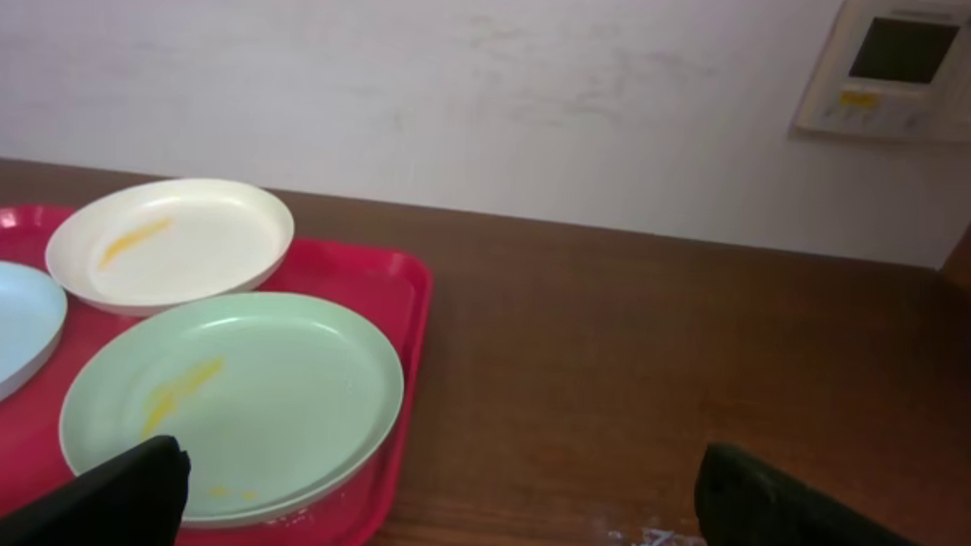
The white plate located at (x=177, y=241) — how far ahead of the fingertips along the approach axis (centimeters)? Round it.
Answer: The white plate located at (x=177, y=241) is 36 cm ahead.
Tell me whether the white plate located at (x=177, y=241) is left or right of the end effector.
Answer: Looks like left.
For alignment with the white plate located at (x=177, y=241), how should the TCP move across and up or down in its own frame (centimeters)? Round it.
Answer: The sideways and vertical offset from the gripper's axis to the white plate located at (x=177, y=241) is 23 cm to the left and 10 cm down.
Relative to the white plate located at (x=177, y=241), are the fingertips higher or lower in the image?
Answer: In the image, the fingertips appear lower than the white plate located at (x=177, y=241).
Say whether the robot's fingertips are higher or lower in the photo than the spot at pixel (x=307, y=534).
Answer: The robot's fingertips are higher in the photo.
